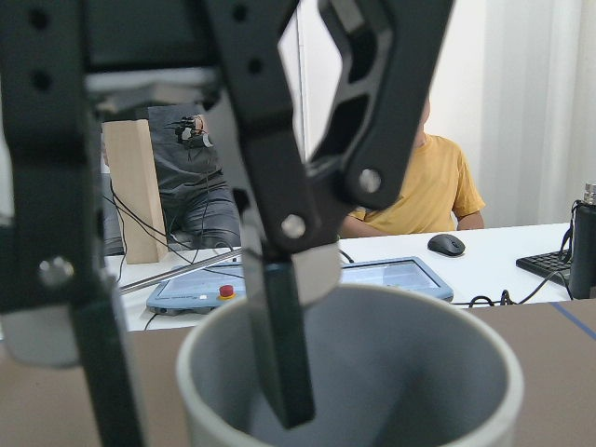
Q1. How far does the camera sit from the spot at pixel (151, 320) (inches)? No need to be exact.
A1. 34 in

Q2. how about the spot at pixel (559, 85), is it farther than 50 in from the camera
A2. Yes

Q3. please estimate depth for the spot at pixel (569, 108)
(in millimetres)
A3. 2144 mm

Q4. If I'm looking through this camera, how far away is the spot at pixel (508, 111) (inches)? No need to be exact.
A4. 97 in

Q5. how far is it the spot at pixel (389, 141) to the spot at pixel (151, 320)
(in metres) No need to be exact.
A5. 0.86 m

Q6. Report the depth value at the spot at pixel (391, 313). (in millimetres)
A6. 142 mm

